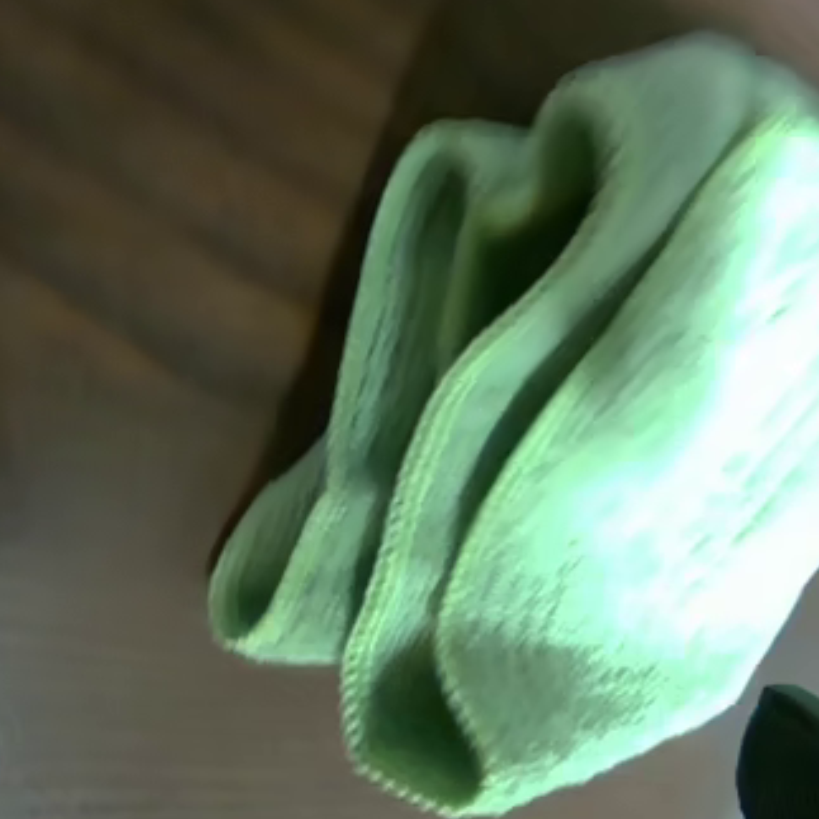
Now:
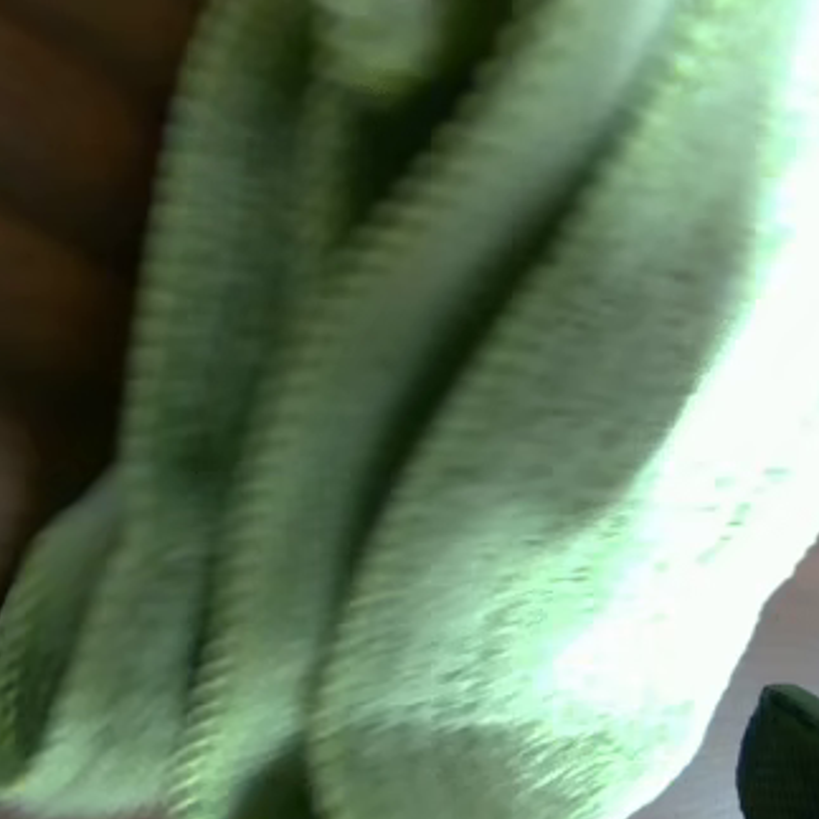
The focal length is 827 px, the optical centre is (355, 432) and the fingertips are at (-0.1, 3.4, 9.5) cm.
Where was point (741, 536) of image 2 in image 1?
[774, 522]
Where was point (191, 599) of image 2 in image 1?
[365, 534]
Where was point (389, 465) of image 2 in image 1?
[499, 457]
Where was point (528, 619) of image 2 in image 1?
[593, 571]
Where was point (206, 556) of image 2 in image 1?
[378, 508]
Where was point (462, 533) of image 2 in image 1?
[545, 505]
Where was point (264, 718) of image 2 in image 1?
[405, 614]
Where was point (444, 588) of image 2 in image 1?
[530, 540]
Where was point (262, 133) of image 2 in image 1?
[424, 252]
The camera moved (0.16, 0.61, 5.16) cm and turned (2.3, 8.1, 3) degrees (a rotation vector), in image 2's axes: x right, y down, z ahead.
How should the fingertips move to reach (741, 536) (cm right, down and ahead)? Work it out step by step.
Match in image 1: (774, 522)
Lens distortion: small
Without the rotation = (774, 522) rotated by (-2.3, -8.1, -3) degrees = (642, 532)
Shift in x = 642 − 741 = -99 px
Pixels from centre = 642 − 355 = 287 px
Depth = (focal length × move right − pixels from centre × move ahead) / shift = (827 × 0.16 − 287 × 5.16) / (-99) = (132.32 − 1480.92) / (-99) = -1348.6 / (-99) = 13.6 cm
Right of the camera = (x − centre x) × depth / focal length = (741 − 355) × 13.6 / 827 = 6.3 cm
Down from the camera = (y − centre y) × depth / focal length = (536 − 432) × 13.6 / 827 = 1.7 cm
From the fingertips = (right, down, depth) − fingertips = (6.3, 1.7, 13.6) − (-0.1, 3.4, 9.5) = (6.4, -1.7, 4.1) cm
Between the fingers? no
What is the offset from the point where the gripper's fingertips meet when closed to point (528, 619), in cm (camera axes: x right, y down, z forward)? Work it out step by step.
Match in image 1: (593, 571)
Lens distortion: small
Without the rotation = (593, 571) rotated by (-2.3, -8.1, -3) degrees = (479, 591)
Shift in x = 479 − 528 = -49 px
Pixels from centre = 479 − 355 = 124 px
Depth = (focal length × move right − pixels from centre × move ahead) / shift = (827 × 0.16 − 124 × 5.16) / (-49) = (132.32 − 639.84) / (-49) = -507.52 / (-49) = 10.4 cm
Right of the camera = (x − centre x) × depth / focal length = (528 − 355) × 10.4 / 827 = 2.2 cm
Down from the camera = (y − centre y) × depth / focal length = (619 − 432) × 10.4 / 827 = 2.4 cm
From the fingertips = (right, down, depth) − fingertips = (2.2, 2.4, 10.4) − (-0.1, 3.4, 9.5) = (2.3, -1.0, 0.9) cm
Between the fingers? maybe
